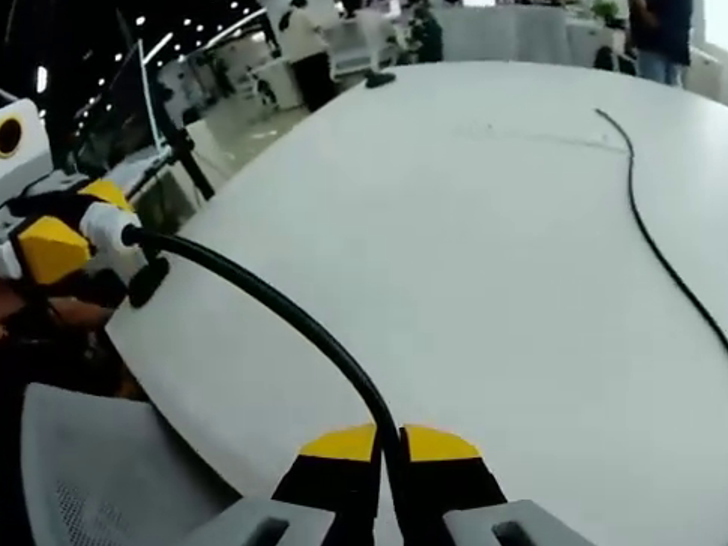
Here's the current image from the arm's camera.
What distance is there between the spot at (416, 209) and the spot at (336, 299)?
Options: 0.073m | 0.035m | 0.149m
0.149m
What distance is there between the spot at (233, 123) and the spot at (559, 221)?
Options: 24.490m | 14.354m | 8.413m | 4.931m
4.931m
What distance is there between the spot at (563, 98) and the spot at (234, 194)?
Options: 0.720m | 1.030m
0.720m
From this vantage point, how far off is the spot at (559, 221)?
Options: 0.197m | 0.293m | 0.435m | 0.133m
0.293m
Which is at a greater distance from the camera, the spot at (234, 194) or the spot at (416, 209)?
Options: the spot at (416, 209) | the spot at (234, 194)
the spot at (234, 194)
Quick one: depth of the spot at (233, 123)?
Options: 1.990m | 4.129m
4.129m
Please verify whether the lens is less than 0.89m from the spot at (563, 98).
Options: Yes | No
Yes
